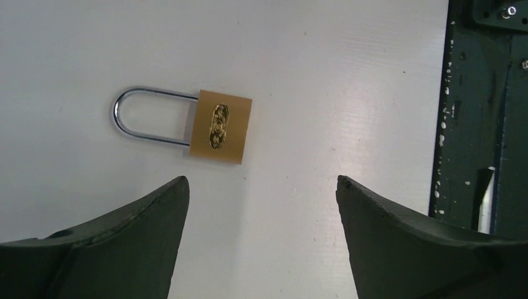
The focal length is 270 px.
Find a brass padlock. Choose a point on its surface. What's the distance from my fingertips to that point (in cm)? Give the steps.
Where the fingertips would meet: pixel (262, 182), depth ≈ 14.9 cm
Brass padlock: pixel (216, 143), depth ≈ 22.6 cm
Ahead = object depth − fingertip depth = 22.6 − 14.9 = 7.7 cm
Right of the fingertips ≈ -3.9 cm
Down from the fingertips ≈ -2.4 cm
Distance = √(ahead² + right² + down²) = √(7.7² + (-3.9)² + (-2.4)²) = 9.0 cm
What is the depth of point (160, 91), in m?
0.233
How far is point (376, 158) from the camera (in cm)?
25.2
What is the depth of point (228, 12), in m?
0.241
